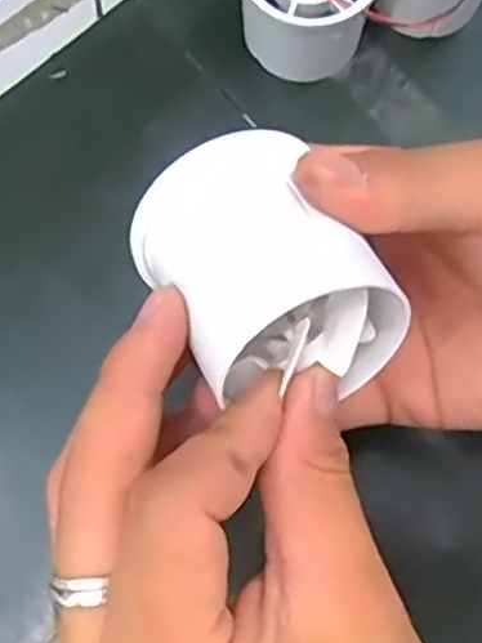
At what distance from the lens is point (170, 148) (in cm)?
33.1

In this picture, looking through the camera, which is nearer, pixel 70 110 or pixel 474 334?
pixel 474 334

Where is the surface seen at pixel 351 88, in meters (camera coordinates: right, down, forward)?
(0.047, -0.099, 0.328)

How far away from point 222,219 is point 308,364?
0.041 metres

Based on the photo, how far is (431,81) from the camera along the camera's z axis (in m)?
0.333

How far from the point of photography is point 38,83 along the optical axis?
0.333 metres

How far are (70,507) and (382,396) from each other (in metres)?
0.107

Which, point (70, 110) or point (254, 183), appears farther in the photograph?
point (70, 110)

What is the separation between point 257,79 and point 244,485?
0.215m

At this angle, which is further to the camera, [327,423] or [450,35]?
[450,35]

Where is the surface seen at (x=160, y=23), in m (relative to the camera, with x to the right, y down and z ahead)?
(-0.034, -0.128, 0.335)

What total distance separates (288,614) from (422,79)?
0.244 meters

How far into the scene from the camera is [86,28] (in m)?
0.338

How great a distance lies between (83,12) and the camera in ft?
1.115

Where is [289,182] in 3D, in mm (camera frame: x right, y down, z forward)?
(12, -33, 187)

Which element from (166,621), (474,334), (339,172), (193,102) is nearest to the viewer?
(166,621)

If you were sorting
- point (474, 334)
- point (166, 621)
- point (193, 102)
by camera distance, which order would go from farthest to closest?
1. point (193, 102)
2. point (474, 334)
3. point (166, 621)

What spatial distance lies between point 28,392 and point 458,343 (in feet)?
0.561

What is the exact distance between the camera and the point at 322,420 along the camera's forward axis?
0.185 metres

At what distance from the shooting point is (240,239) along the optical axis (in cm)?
18.7

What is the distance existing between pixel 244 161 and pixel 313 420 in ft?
0.213

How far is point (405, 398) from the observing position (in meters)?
0.240

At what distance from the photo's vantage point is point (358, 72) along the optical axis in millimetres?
330
